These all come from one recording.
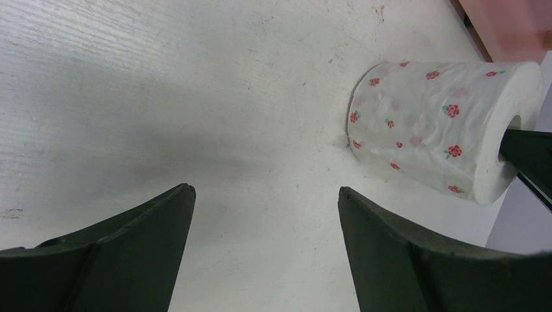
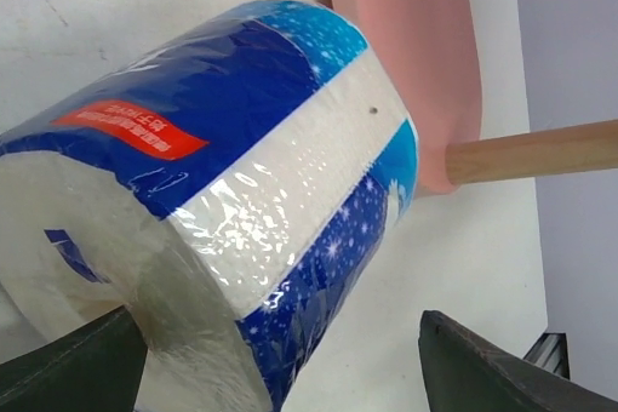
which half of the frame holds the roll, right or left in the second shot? left
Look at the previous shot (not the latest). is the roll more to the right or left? right
